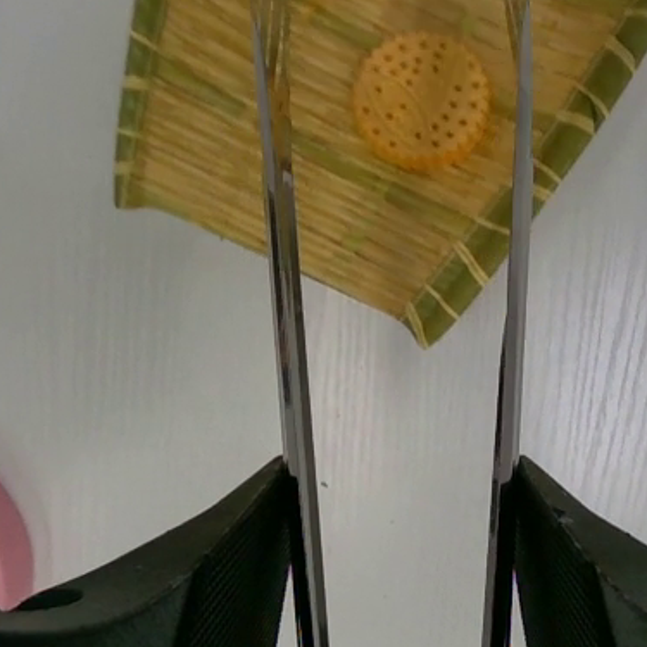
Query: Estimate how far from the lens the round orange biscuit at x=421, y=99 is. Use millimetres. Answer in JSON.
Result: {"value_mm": 230}
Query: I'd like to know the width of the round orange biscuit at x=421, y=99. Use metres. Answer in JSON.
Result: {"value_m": 0.047}
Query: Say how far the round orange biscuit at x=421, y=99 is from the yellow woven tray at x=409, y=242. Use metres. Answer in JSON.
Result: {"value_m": 0.048}
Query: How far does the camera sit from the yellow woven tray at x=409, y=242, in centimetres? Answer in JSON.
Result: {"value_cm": 24.0}
